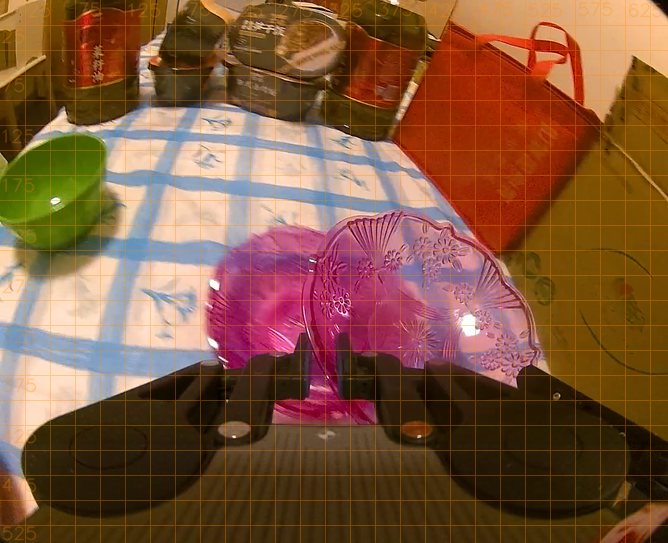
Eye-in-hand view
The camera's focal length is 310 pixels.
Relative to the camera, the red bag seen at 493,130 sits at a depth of 396mm.
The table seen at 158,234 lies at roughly 303mm from the camera.
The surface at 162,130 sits 422mm from the camera.
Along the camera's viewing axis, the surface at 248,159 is 425mm out.
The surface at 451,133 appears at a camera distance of 473mm.
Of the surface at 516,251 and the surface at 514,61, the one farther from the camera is the surface at 516,251.
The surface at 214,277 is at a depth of 241mm.
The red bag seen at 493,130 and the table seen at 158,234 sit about 480mm from each other.
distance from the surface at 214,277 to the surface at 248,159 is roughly 245mm
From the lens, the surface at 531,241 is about 408mm away.
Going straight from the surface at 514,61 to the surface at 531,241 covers 278mm.
